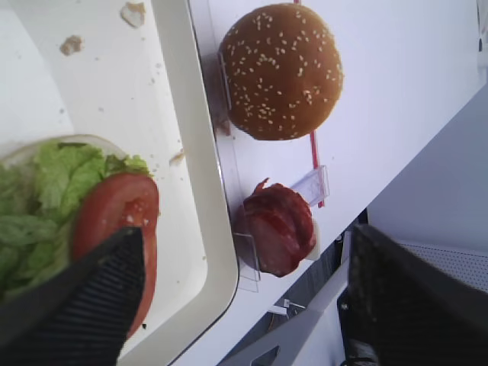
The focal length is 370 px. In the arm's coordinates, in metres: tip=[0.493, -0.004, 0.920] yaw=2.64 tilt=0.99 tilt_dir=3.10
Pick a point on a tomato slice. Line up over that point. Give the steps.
Tomato slice: at (124, 201)
Where the gripper would land: (93, 228)
Gap right in the picture ≈ 0.018 m
Gap up in the picture ≈ 0.011 m
Picture right, in the arm's axes = (cos(yaw), sin(yaw)) = (cos(2.64), sin(2.64)) = (-0.877, 0.481)
Picture up, in the arm's axes = (-sin(yaw), cos(yaw)) = (-0.481, -0.877)
Move = gap right · picture right + gap up · picture up = 0.018 · (-0.877, 0.481) + 0.011 · (-0.481, -0.877) = (-0.021, -0.001) m
Goal = tip + move = (0.493, -0.004) + (-0.021, -0.001) = (0.472, -0.005) m
Length of the move = √((-0.021)² + (-0.001)²) = 0.021 m
Lined up already (within 0.02 m)? 0.021 ≥ 0.02, so no
